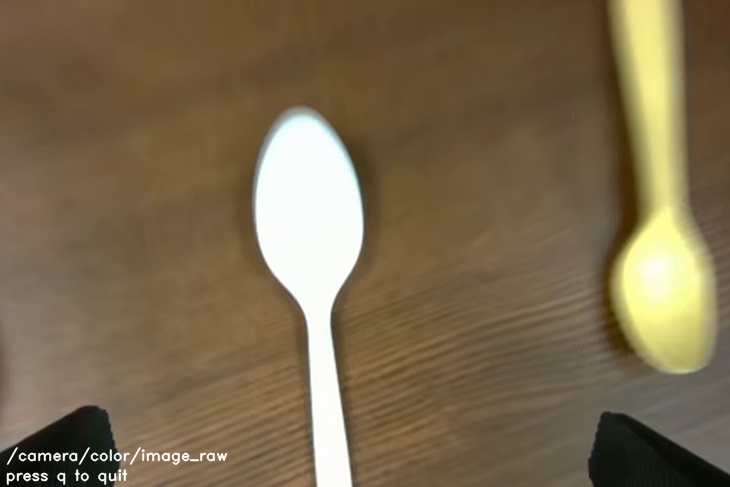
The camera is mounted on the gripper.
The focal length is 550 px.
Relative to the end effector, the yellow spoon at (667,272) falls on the right.
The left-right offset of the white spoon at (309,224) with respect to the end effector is sixteen millimetres to the left.
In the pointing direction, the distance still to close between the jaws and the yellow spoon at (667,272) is one hundred millimetres.
